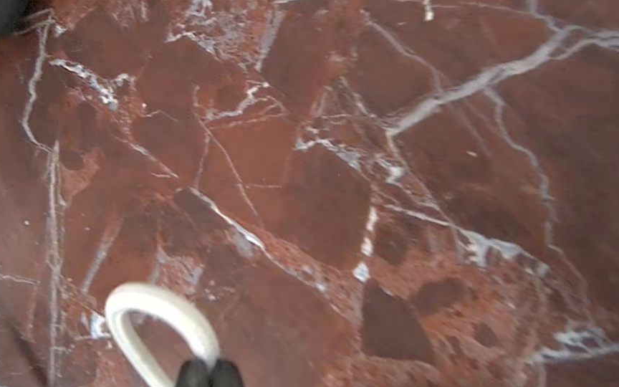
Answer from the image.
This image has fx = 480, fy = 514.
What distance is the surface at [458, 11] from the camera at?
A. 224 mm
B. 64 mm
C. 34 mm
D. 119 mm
A.
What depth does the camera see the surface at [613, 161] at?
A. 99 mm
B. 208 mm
B.
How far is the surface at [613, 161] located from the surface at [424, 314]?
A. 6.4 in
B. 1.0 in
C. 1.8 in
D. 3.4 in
D.
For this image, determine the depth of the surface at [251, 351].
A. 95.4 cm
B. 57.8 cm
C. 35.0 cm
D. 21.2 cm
D.
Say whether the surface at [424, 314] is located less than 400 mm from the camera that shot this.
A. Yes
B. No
A.
